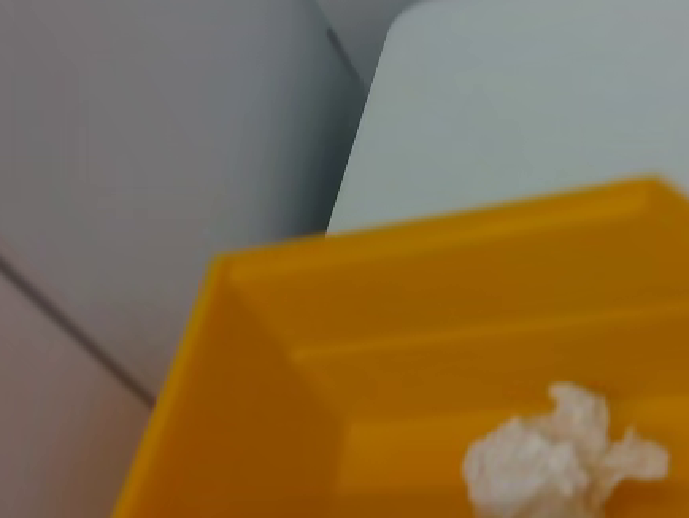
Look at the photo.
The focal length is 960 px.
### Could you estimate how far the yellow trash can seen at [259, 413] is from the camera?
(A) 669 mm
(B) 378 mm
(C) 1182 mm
(B)

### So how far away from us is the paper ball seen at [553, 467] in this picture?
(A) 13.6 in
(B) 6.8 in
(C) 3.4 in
(A)

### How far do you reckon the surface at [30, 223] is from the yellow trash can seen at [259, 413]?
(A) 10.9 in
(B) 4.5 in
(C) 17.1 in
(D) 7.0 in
(B)

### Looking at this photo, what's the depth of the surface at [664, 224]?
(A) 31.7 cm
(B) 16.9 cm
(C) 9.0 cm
(A)

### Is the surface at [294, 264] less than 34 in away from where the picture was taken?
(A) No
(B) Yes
(B)

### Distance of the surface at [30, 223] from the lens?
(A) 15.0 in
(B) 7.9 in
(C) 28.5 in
(A)

